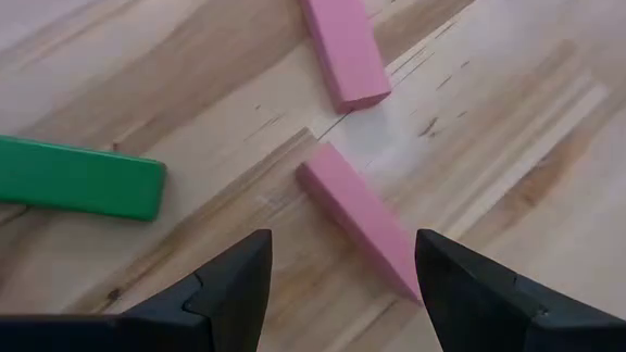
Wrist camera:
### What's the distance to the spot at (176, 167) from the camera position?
15.3cm

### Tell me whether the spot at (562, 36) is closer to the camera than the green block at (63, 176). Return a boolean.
false

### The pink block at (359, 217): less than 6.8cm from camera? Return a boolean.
false

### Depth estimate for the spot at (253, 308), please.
8.4cm

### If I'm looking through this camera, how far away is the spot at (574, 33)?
20.4cm

